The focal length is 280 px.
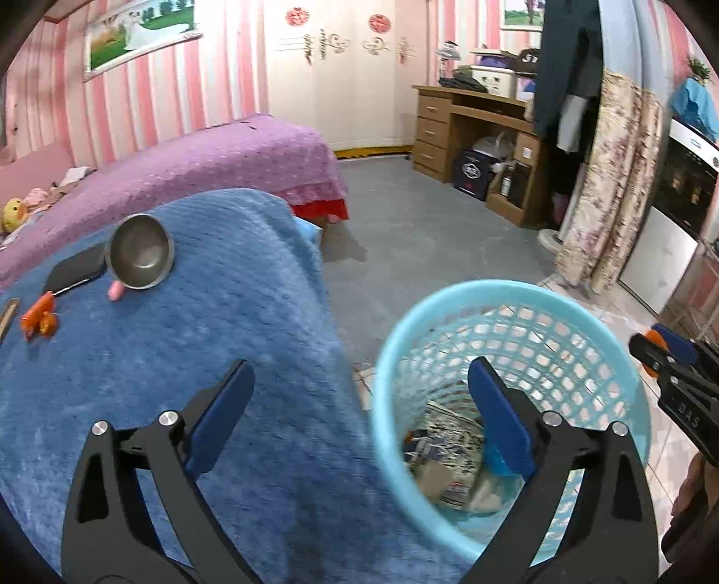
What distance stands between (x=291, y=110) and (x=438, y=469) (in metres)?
2.44

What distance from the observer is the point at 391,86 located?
2.11 m

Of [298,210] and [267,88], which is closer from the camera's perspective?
[298,210]

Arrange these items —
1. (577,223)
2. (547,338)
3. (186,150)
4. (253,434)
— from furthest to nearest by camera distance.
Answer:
(186,150) → (577,223) → (547,338) → (253,434)

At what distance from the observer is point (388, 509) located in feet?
0.37

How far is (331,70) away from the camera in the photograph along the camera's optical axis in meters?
1.82

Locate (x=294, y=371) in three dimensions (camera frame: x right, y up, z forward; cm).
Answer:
(-4.4, -5.8, 17.7)

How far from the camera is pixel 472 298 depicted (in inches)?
9.66

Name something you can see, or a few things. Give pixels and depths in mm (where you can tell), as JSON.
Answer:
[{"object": "light blue mesh basket", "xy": [584, 341]}, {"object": "black case", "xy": [74, 272]}, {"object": "steel bowl", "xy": [140, 257], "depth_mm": 256}, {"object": "blue-blanketed table", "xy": [179, 359], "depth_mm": 175}]

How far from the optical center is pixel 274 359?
183mm

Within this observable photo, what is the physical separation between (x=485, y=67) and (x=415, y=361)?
7.228 feet

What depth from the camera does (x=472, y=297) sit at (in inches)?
9.66

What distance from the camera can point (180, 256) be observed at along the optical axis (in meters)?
0.27

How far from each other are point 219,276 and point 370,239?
1.07 metres

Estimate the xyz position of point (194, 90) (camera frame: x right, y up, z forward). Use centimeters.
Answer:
(-158.3, 187.8, 182.5)

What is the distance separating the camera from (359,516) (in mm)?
108

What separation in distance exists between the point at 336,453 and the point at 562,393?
26.5 cm

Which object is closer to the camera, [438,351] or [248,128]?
[438,351]
